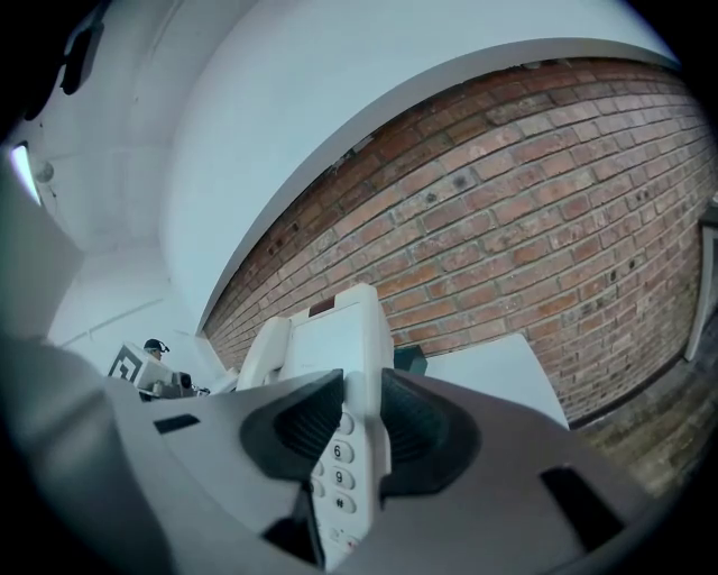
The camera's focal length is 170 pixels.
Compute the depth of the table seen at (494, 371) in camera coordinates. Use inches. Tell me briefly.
That's 13.1 in.
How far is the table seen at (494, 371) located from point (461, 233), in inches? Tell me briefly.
~14.2 in
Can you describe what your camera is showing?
Your gripper is over a white push-button telephone on a white surface, with a red brick wall behind it and a white ceiling above.
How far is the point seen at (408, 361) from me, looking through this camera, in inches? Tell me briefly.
18.1 in or so.
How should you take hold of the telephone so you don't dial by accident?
Grip its sides, avoiding the buttons.
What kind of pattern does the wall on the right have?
It has rows of reddish bricks separated by pale mortar lines.
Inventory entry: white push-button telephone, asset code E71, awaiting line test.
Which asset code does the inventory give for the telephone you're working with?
E71
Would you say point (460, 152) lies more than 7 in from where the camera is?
Yes
